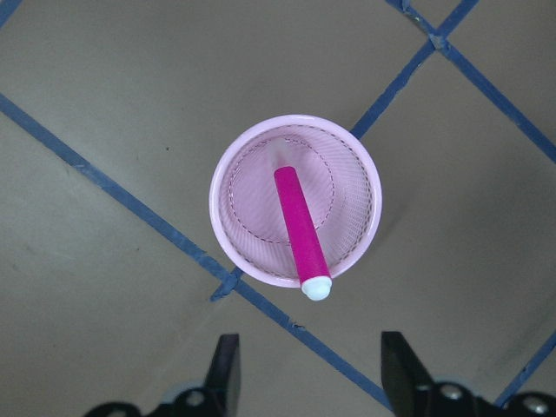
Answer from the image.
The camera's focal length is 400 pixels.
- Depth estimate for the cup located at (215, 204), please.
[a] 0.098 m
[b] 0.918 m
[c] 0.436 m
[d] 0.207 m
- [d]
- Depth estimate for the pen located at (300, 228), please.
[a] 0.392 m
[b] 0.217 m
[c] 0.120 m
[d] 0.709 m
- [b]
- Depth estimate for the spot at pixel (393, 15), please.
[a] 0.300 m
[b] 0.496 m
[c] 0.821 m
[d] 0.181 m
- [a]
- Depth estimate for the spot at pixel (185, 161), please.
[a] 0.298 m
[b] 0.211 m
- [a]
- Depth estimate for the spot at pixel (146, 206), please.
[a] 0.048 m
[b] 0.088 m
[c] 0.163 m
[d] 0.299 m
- [d]
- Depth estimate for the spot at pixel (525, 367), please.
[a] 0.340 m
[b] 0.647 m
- [a]
